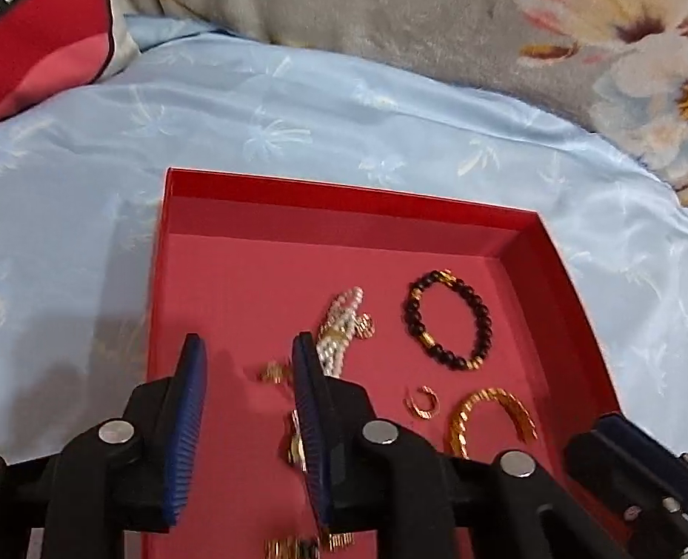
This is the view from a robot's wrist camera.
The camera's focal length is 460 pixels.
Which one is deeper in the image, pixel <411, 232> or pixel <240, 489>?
It's pixel <411, 232>.
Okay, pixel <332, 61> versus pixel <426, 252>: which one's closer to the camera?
The closer one is pixel <426, 252>.
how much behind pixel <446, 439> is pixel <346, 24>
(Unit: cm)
Roughly 13 cm farther from the camera.
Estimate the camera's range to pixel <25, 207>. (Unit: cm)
It's roughly 21 cm from the lens.
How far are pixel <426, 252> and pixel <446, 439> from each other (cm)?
approx 12 cm
